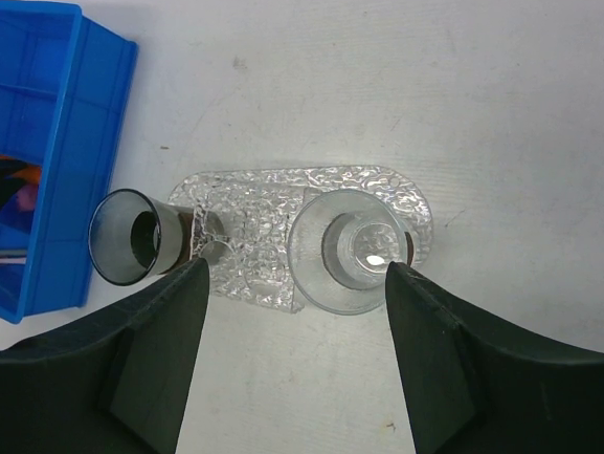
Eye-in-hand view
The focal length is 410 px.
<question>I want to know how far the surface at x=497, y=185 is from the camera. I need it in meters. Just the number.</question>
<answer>0.337</answer>
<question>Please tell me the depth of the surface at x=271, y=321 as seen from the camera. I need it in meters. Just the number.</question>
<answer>0.417</answer>
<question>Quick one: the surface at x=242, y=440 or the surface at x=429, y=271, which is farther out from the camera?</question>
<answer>surface at x=242, y=440</answer>
